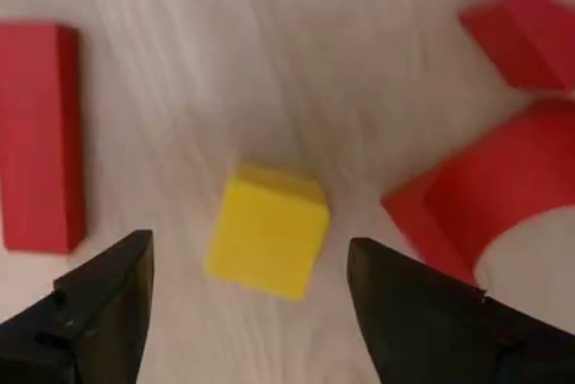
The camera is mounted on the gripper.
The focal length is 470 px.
Suppose the small yellow block at pixel (268, 231) gets packed so it sits right over the long red block at pixel (35, 136). In the photo, does the small yellow block at pixel (268, 231) move left or right? -> left
In a Ken Burns effect going from the long red block at pixel (35, 136) to the small yellow block at pixel (268, 231), does the view drift right or left? -> right
